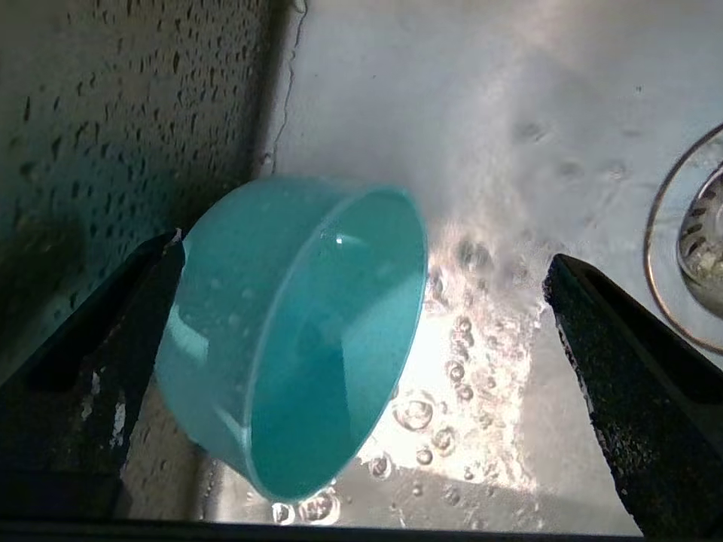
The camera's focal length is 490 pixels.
From where the picture was taken, the spot at pixel 212,27 is about 149mm away.
From where the picture was taken, the spot at pixel 568,443 is about 250mm away.
Of the spot at pixel 213,333 and the spot at pixel 194,175, the more remote from the camera is the spot at pixel 194,175.
